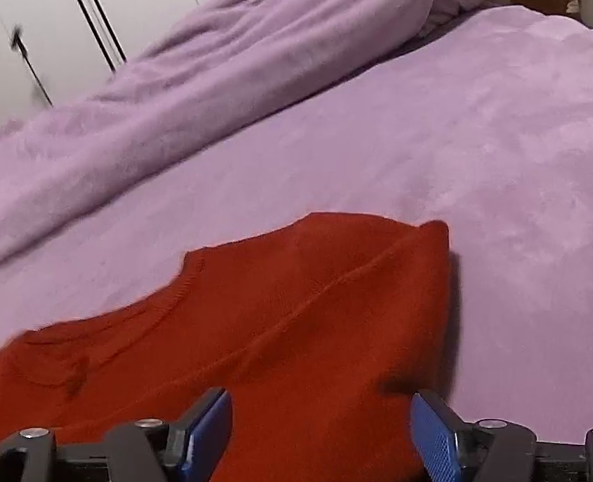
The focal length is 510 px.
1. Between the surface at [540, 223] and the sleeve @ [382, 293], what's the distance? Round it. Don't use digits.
Ten centimetres.
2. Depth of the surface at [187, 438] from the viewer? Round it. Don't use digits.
Nine centimetres.
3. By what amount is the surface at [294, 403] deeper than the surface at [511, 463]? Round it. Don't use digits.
Fifteen centimetres.
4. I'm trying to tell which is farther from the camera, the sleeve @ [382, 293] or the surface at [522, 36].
The surface at [522, 36].
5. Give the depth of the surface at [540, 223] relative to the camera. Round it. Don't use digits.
Twenty-seven centimetres.
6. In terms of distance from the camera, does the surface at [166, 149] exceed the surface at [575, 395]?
Yes.
